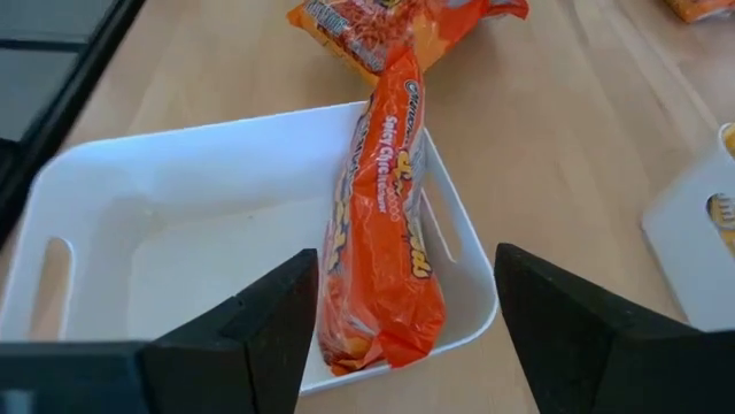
Prompt: Are my fingertips within 64 millimetres of the packet @ (x=381, y=316)?
Response: Yes

Prompt: Is the tool tip left of the white tray @ (x=179, y=208)?
Response: No

Prompt: How much distance separates the camera from the white tray @ (x=179, y=208)? In mm, please. Roughly is fine. Say it as you would aloud.
Response: Two hundred forty-eight millimetres

